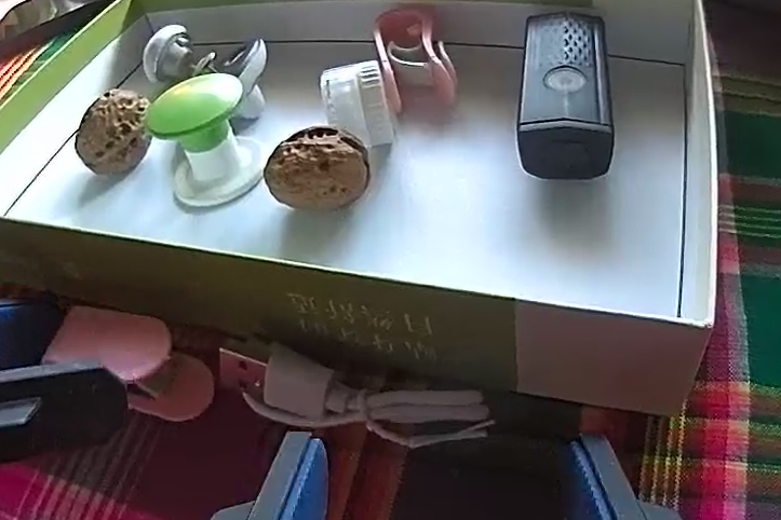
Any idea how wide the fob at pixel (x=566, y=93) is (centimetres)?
2.6 cm
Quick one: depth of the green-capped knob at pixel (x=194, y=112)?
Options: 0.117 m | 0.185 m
0.185 m
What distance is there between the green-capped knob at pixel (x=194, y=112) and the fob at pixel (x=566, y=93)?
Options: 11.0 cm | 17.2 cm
11.0 cm
